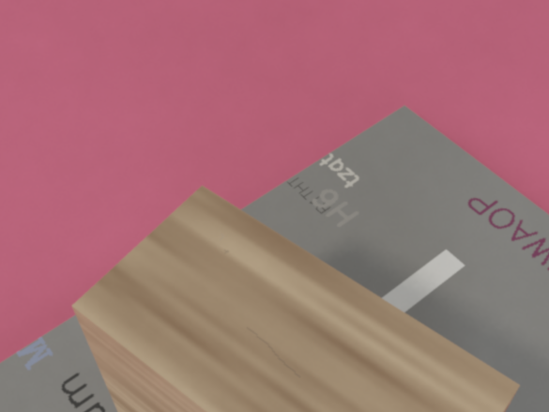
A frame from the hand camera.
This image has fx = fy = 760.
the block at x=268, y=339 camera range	14.6 cm.
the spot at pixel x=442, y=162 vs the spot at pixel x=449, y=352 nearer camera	The spot at pixel x=449, y=352.
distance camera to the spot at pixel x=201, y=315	15.0 cm.
